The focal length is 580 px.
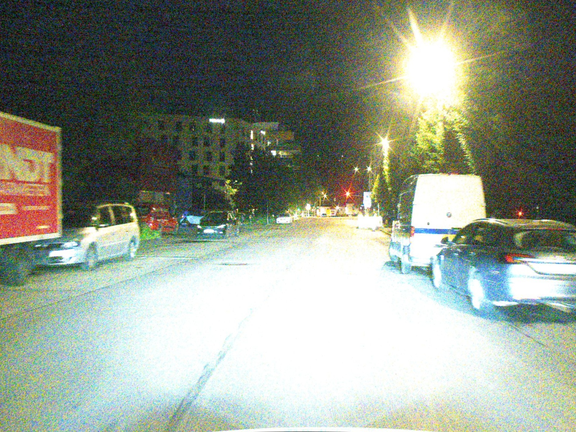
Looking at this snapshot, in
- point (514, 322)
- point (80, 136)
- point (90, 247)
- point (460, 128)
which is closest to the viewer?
point (514, 322)

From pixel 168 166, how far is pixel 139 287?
4277 cm

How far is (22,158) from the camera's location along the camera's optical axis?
11.7 m

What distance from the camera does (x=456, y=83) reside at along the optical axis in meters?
27.1

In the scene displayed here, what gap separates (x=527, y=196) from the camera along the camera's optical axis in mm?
19166

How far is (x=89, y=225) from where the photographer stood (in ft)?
50.5

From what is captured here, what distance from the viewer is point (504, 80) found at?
18077mm

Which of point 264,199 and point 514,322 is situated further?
point 264,199

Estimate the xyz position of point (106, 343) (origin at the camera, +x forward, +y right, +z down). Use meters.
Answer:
(6.81, -2.11, 1.41)

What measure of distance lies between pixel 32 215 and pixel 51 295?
214cm

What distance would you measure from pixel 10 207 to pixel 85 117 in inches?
363

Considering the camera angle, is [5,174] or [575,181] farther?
[575,181]

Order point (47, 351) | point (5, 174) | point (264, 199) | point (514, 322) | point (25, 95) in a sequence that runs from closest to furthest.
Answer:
point (47, 351) → point (514, 322) → point (5, 174) → point (25, 95) → point (264, 199)

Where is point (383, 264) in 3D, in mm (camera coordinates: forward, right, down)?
(17907, 2942, 1431)

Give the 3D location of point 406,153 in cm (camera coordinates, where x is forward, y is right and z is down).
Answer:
(4086, 841, -422)

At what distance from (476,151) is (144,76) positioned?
43.1 ft

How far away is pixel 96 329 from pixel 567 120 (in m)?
14.3

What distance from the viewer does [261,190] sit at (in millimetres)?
78236

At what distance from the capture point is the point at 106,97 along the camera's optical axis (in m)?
19.3

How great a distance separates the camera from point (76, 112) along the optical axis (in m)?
19.4

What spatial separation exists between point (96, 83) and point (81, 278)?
721 cm

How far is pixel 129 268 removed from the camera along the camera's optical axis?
15749 mm
